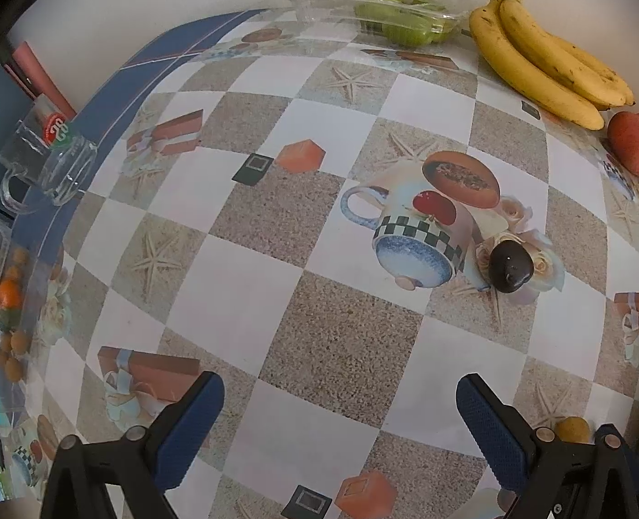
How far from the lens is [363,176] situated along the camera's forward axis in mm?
162

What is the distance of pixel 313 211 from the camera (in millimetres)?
158

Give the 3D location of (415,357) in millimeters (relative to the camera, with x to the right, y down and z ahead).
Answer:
(47, 47, 124)

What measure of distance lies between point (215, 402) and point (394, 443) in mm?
86

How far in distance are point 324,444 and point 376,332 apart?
0.203 ft

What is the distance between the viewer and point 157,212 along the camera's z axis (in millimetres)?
175

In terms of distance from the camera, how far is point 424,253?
14.2cm

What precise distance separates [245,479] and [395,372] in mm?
99

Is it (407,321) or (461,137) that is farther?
(461,137)

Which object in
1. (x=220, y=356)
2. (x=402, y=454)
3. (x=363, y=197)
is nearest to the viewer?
(x=402, y=454)

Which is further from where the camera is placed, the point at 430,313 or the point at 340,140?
the point at 340,140

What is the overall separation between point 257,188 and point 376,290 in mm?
95

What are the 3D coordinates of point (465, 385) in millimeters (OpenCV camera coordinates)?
(57, 48, 91)

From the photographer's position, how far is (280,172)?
170 millimetres

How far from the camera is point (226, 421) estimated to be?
12.3 centimetres

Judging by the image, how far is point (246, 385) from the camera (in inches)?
5.07

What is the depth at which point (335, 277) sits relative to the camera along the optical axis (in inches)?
5.64

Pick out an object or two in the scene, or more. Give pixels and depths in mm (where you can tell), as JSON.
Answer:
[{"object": "dark plum", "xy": [512, 263], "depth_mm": 115}, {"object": "glass mug", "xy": [46, 167]}]
